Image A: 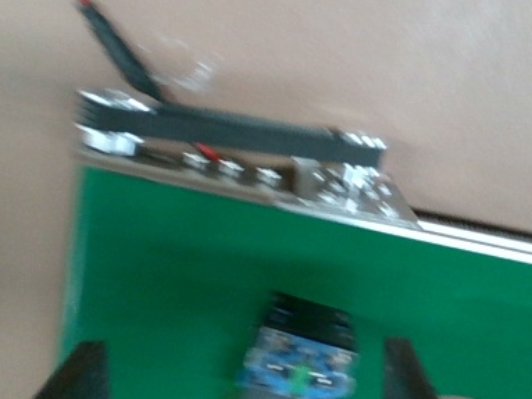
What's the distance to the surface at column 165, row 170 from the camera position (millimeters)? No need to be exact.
203 mm.

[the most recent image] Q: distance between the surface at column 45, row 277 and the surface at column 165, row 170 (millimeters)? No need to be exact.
134 mm.

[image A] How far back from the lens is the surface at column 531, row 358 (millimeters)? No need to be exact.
217 mm.

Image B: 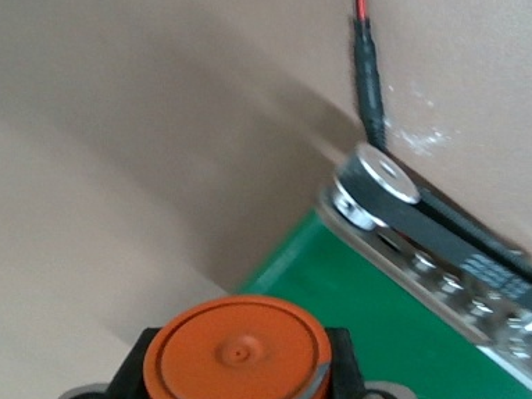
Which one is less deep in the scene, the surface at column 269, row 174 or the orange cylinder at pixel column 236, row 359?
The orange cylinder at pixel column 236, row 359.

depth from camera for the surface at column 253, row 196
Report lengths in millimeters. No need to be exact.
270 mm.

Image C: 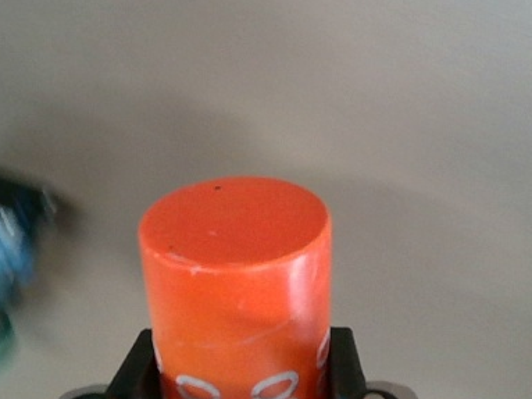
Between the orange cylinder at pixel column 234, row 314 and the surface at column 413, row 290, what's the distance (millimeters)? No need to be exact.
127 mm.

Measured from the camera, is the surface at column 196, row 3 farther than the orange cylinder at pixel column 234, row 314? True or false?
True.

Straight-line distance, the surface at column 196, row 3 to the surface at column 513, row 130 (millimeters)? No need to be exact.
126 mm.

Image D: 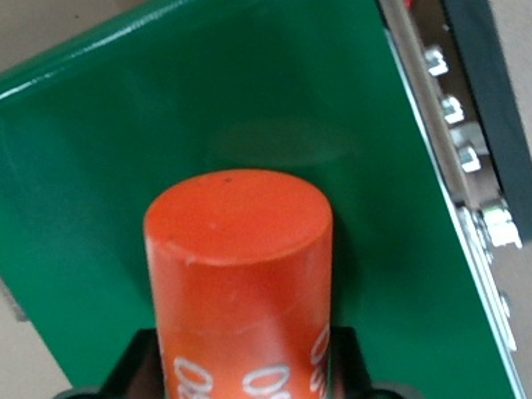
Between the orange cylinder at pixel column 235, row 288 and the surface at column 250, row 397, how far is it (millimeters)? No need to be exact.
31 mm.

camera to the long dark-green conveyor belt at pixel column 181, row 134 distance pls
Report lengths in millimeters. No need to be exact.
153 mm.

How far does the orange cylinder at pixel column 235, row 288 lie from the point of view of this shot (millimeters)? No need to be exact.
124 mm.

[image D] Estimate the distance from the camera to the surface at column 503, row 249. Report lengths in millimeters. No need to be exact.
221 mm.

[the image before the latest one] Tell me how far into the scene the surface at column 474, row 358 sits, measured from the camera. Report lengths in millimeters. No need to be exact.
244 mm.

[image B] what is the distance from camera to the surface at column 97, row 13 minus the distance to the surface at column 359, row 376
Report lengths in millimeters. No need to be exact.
110 mm.

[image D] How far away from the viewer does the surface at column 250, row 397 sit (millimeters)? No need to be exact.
136 mm.

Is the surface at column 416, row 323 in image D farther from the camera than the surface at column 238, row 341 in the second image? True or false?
True.

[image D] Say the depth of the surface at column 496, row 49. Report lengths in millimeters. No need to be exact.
133 mm.

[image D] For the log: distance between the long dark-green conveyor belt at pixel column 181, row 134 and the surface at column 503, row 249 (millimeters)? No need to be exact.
145 mm.

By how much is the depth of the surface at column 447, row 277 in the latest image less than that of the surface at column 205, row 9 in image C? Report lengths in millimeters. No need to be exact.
33 mm.

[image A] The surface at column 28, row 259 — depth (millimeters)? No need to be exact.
293 mm.

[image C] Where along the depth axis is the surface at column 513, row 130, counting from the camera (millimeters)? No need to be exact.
197 mm.

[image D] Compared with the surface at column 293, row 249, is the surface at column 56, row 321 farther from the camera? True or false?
True.

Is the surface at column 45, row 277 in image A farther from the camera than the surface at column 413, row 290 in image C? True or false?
True.

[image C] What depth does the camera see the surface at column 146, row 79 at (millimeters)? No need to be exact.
202 mm.

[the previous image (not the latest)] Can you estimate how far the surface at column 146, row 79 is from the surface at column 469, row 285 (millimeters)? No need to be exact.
156 mm.

